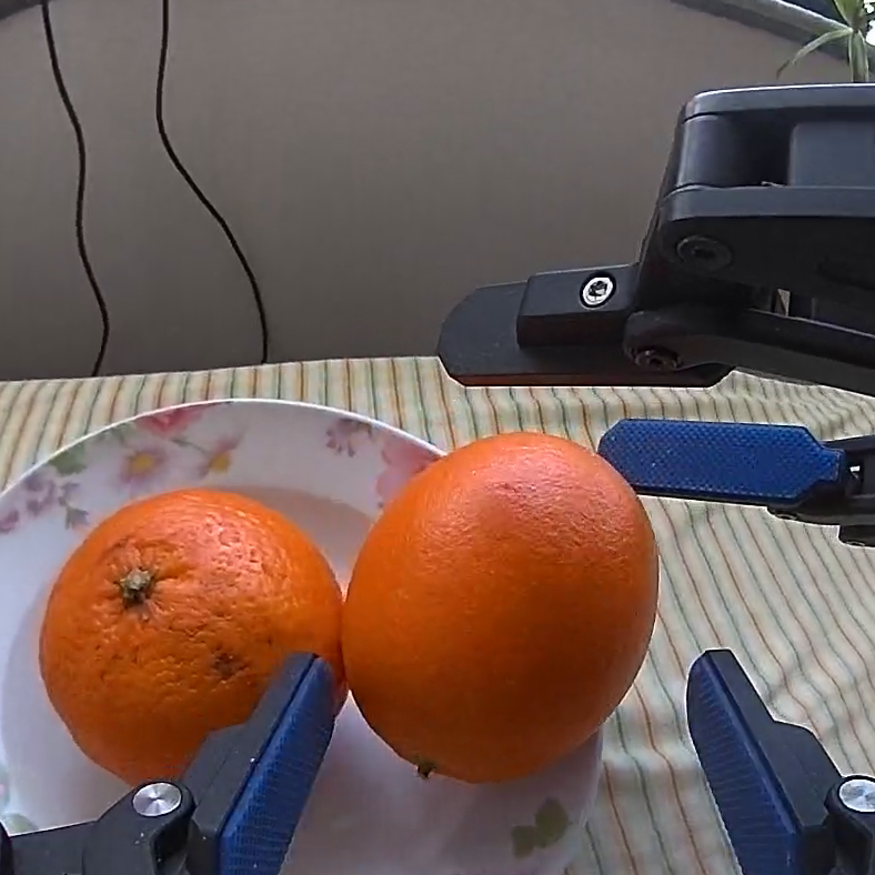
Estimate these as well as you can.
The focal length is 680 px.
How wide is the large orange seen at (500, 611) where the fingers would close on it, in cm? A rough figure will do. about 7cm
Estimate the camera's range to the large orange seen at (500, 611). I need it in cm. A rough figure will do. about 12cm
